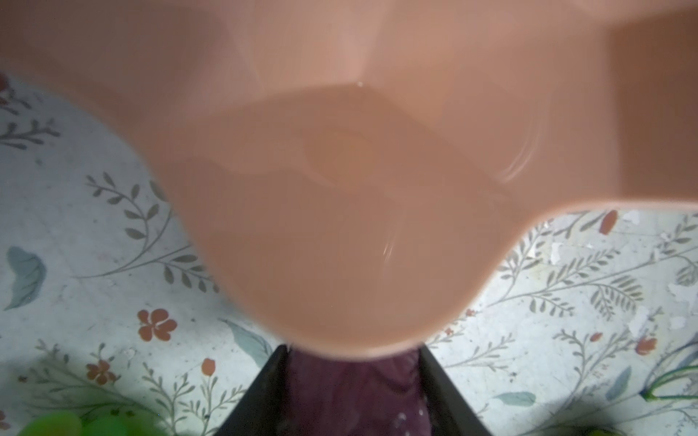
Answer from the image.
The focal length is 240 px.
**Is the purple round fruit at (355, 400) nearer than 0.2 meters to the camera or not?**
yes

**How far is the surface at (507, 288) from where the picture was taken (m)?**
Maybe 0.115 meters.

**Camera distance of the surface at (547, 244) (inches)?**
Roughly 4.3 inches from the viewpoint.

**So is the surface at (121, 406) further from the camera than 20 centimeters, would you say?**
no

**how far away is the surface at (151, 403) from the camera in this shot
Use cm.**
It's about 11.7 centimeters away.

